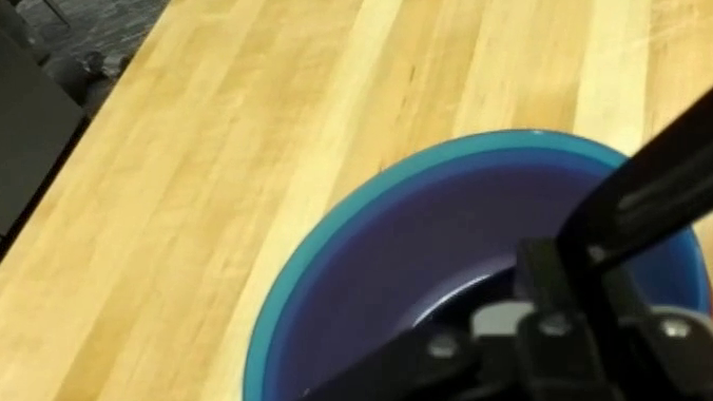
As far as I can tell, point <598, 67> is 31.1 centimeters from the camera.
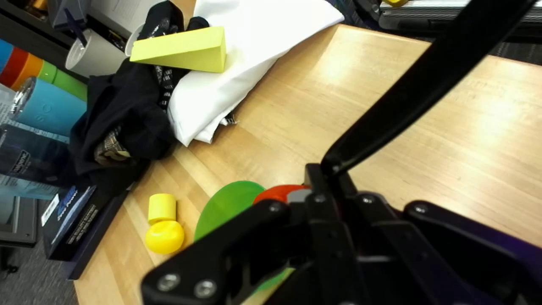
As far as I can tell, point <16, 286> is 312.2 centimeters from the camera.
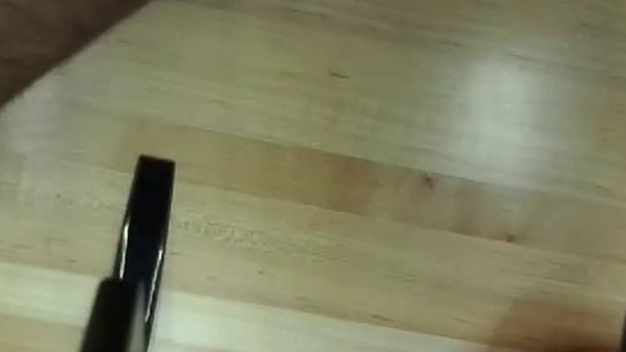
As far as I can tell, point <405, 299> is 41.9 centimeters from the camera.
